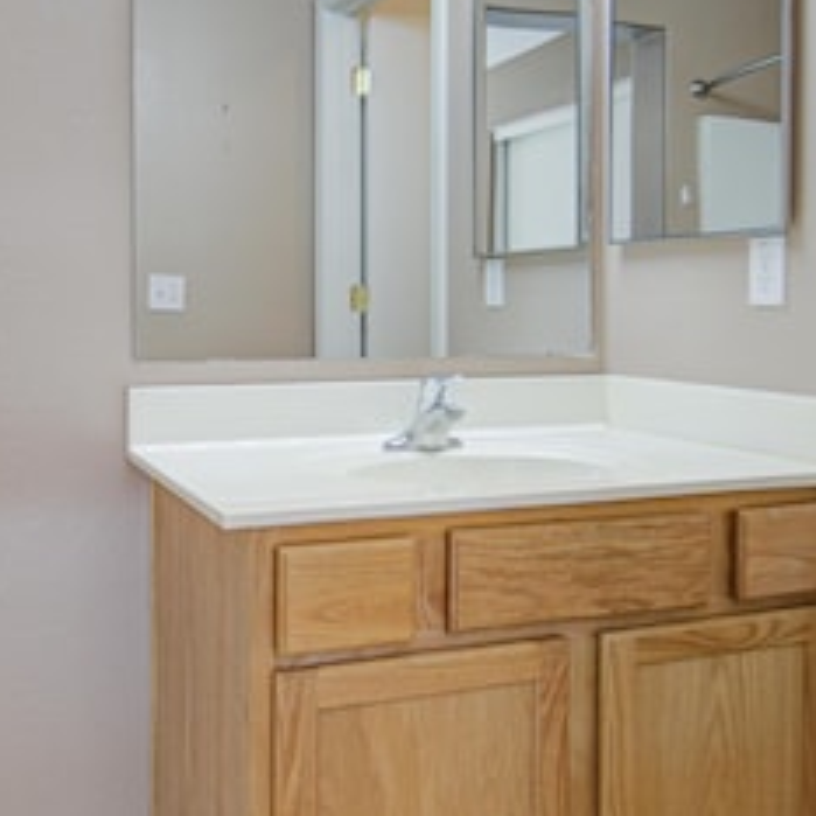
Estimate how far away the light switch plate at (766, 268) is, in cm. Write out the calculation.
Edge pixels: (768, 237), (768, 308)
True size ≈ 11.5 cm
Size in the image = 308 - 237 = 71 px
Focal length ≈ 1030 px
Distance = focal length * true size / size in the image = 1030 * 11.5 / 71 = 166.8 cm
